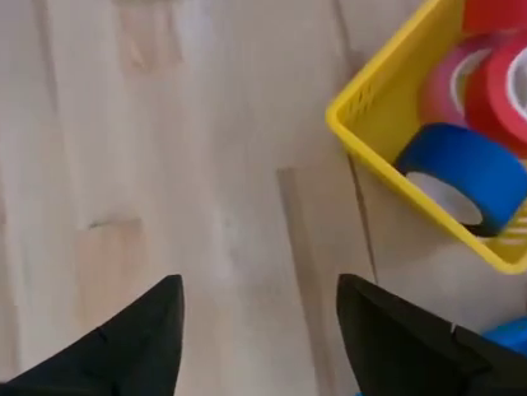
If the image were mistakenly rotated 180 degrees, which side of centre would the blue tape roll land on, right or left?
1. right
2. left
2
If you covered the half of the photo that doesn't show the blue tape roll, which half would stay visible, left or right?
1. left
2. right
2
To hold on to the yellow basket at (373, 134) for as long as possible while panning, which way should the camera go, right or left?
1. left
2. right
2
